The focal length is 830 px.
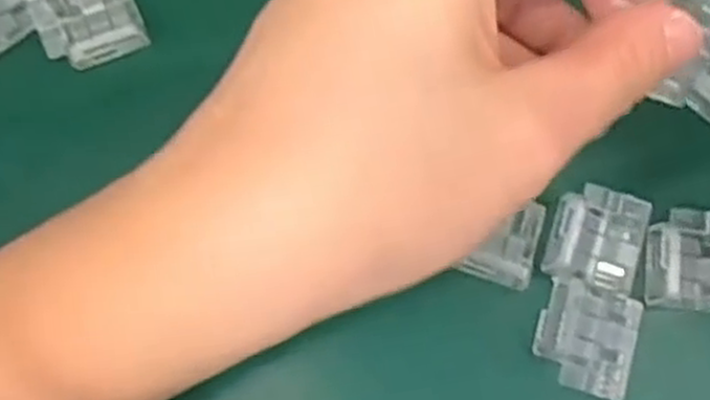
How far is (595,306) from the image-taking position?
230 millimetres

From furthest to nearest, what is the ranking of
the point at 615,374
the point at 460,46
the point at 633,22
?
1. the point at 615,374
2. the point at 633,22
3. the point at 460,46

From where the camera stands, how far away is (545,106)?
0.151 meters

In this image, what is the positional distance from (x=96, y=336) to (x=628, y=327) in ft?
0.490

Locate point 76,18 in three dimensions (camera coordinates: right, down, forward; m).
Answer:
(-0.083, -0.054, 0.247)

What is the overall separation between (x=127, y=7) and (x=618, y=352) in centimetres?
17.5

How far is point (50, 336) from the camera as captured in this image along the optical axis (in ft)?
0.471

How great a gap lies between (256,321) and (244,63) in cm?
4.9

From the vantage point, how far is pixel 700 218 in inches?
9.34

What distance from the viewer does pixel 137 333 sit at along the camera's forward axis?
0.149m

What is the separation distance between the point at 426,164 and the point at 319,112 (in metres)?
0.022

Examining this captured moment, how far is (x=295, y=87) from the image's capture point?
151 millimetres

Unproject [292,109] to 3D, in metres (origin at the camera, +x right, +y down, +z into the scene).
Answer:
(-0.011, -0.017, 0.151)

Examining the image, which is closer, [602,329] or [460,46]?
[460,46]

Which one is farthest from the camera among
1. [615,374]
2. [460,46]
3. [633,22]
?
[615,374]

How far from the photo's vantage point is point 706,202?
24.4cm

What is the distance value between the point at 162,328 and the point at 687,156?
169 millimetres

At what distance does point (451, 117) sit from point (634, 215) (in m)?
0.111

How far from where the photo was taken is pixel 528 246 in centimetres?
23.5

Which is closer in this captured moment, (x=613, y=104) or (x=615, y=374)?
(x=613, y=104)

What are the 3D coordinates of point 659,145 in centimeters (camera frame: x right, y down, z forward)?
(9.2, -1.7, 24.7)

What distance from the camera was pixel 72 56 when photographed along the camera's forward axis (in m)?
0.239

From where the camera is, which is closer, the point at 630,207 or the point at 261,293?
the point at 261,293
